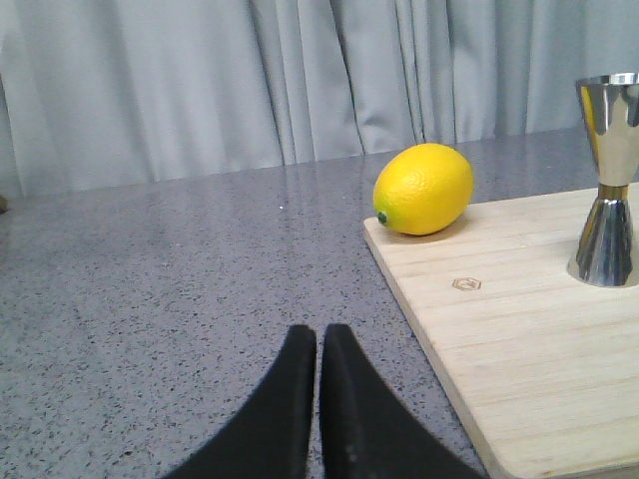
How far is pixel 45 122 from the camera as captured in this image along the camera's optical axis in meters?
0.674

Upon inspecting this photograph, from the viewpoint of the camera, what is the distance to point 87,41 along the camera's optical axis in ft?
2.143

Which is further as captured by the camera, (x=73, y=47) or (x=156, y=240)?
(x=73, y=47)

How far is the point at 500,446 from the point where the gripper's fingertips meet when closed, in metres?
0.114

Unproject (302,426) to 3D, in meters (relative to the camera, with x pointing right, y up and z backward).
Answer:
(-0.003, -0.031, -0.073)

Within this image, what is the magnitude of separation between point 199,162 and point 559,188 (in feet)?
1.595

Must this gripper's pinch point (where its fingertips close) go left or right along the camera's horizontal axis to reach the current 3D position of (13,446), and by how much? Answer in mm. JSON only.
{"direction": "left", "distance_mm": 152}

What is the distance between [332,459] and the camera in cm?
8.7

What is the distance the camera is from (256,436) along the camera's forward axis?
0.070 metres

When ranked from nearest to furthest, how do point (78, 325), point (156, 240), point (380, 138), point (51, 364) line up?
point (51, 364) → point (78, 325) → point (156, 240) → point (380, 138)

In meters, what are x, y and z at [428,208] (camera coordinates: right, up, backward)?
(0.079, 0.008, -0.357)

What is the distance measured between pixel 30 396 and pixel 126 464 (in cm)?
9.4

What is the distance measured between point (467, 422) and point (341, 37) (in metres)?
0.622

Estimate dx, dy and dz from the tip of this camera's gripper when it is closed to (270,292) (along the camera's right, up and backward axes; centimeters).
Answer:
(-3.7, -2.2, -24.9)

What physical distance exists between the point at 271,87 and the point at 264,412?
684 millimetres

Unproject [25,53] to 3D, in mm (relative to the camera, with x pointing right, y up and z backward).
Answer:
(-377, 213, -636)

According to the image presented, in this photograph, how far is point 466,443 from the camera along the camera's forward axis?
216 millimetres

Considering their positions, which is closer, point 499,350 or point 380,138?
point 499,350

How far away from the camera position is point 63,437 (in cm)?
24.8

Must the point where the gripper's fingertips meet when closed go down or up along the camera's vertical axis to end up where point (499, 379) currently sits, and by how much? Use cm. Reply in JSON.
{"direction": "down", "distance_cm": 4.0}

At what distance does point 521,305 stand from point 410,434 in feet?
0.762

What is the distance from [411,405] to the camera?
0.242 meters

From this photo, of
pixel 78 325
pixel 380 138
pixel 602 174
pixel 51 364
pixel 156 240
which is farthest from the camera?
pixel 380 138

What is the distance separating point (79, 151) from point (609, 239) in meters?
0.661

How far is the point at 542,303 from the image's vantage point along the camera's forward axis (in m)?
0.279

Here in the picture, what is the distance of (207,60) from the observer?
26.73 inches

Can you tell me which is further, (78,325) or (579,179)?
(579,179)
